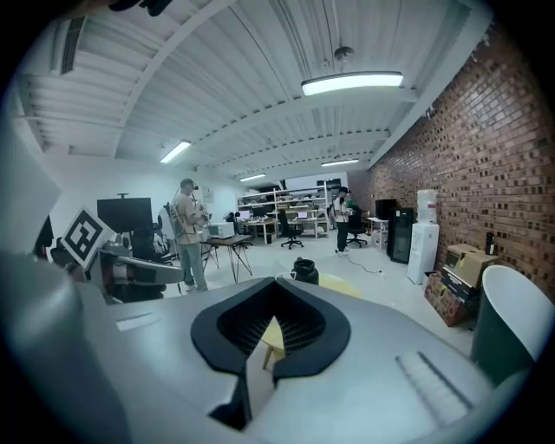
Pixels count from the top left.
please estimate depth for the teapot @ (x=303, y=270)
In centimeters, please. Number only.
52.9
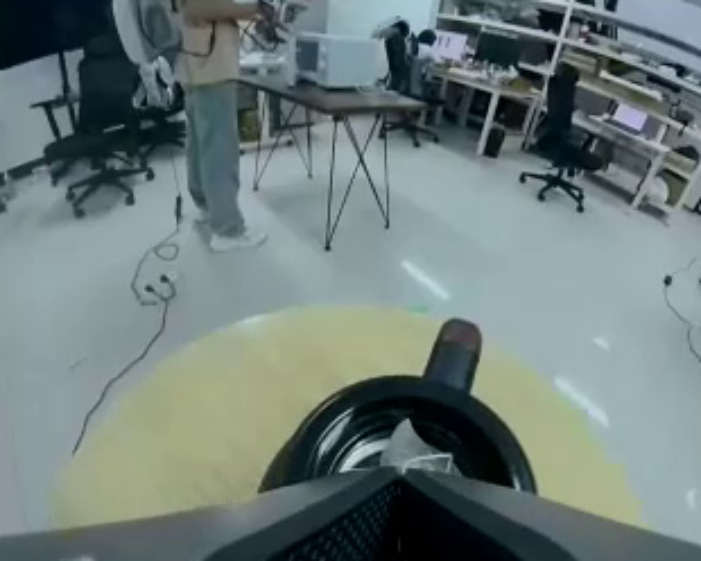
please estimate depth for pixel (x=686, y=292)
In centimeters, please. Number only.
177.2
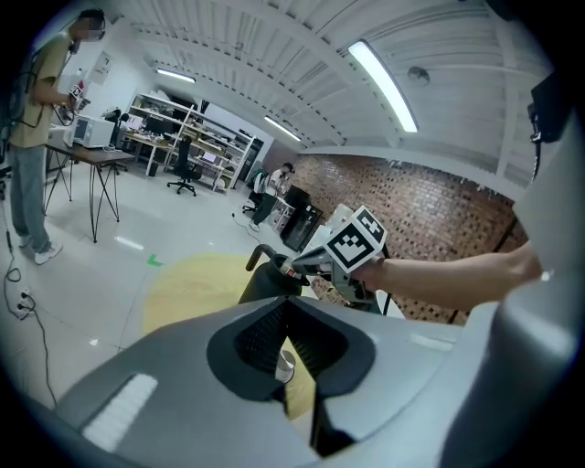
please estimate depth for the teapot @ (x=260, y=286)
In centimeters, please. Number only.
30.1
